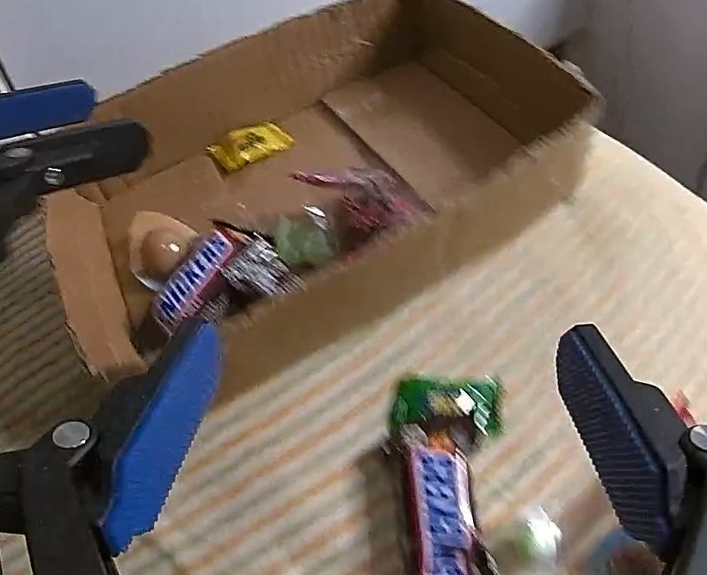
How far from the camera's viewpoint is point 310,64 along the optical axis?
1.023ft

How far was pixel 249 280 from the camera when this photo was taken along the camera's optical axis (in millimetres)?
236

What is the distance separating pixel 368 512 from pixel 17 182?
0.168 m

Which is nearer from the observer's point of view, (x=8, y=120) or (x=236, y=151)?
(x=8, y=120)

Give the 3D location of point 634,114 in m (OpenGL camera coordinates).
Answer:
(0.364, 0.213, -0.590)

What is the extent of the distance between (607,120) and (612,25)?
0.457 ft

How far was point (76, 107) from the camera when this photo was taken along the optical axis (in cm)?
18.7

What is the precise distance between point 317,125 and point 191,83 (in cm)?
8.3

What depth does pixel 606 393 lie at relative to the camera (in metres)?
0.086

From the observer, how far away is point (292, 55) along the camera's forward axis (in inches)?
11.86

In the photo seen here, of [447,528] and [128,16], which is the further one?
[128,16]

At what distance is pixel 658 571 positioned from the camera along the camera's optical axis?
0.163 m

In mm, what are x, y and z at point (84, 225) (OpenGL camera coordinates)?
(-150, 29, -267)

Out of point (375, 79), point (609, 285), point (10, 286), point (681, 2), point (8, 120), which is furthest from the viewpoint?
point (681, 2)

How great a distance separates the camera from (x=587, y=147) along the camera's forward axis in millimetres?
237

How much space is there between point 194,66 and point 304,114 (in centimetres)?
8.0

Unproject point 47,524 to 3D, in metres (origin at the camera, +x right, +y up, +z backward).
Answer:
(-0.041, -0.034, -0.059)

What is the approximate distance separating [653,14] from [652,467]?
0.612 meters

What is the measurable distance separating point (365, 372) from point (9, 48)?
0.273 metres

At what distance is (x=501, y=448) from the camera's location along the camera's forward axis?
20.5 cm

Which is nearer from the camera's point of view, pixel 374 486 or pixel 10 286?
pixel 374 486

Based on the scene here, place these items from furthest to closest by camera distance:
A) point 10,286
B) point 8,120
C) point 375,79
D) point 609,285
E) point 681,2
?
point 681,2 > point 375,79 > point 10,286 > point 609,285 > point 8,120

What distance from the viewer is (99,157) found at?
0.509 ft
